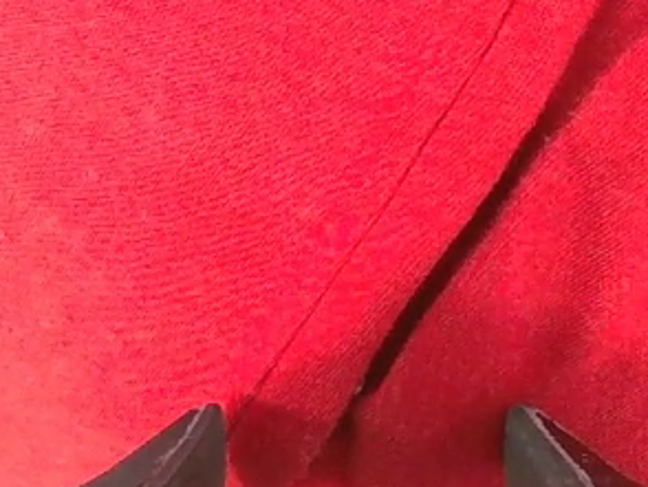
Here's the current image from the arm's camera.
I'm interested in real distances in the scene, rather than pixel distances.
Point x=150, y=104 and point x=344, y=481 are 7.2 cm apart.
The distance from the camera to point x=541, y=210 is 12.8 cm.
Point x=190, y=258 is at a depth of 14.4 cm.
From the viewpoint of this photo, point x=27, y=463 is 16.7 cm away.
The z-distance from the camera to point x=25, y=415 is 16.4 cm.
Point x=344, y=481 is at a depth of 15.2 cm.
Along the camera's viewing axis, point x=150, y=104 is 13.8 cm out.
